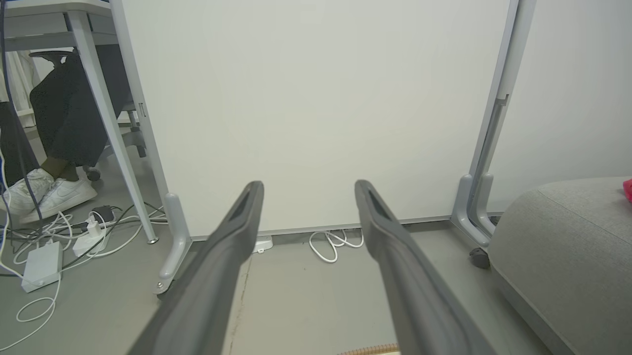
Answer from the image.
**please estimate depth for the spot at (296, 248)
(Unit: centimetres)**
Close to 84.3 cm.

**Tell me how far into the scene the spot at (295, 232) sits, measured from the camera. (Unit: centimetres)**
It's roughly 82.8 cm from the lens.

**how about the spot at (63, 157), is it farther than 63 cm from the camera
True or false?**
true

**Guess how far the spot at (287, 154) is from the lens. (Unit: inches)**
27.9 in, roughly.

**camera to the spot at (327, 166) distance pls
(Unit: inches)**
29.1 in from the camera.

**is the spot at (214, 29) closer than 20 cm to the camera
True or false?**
false

